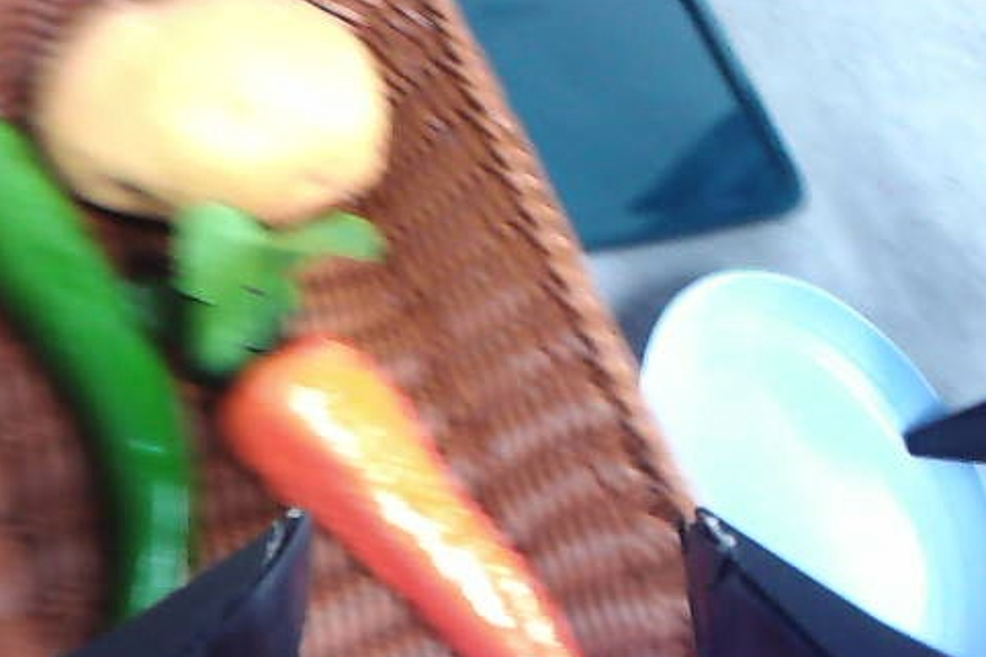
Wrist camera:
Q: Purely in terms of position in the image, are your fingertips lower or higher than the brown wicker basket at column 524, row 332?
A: lower
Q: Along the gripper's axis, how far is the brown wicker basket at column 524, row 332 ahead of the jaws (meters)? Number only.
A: 0.156
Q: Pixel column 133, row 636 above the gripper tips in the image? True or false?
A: false
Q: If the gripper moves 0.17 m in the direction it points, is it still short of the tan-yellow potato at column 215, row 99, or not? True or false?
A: false
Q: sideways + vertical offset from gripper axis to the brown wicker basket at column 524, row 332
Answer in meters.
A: 0.008 to the right, then 0.022 down
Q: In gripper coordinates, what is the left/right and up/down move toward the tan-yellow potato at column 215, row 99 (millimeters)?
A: 71 to the left, then 50 up
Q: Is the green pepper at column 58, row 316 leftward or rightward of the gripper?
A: left
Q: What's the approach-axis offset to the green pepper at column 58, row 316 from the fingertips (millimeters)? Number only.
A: 90
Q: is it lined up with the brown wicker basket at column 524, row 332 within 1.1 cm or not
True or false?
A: false
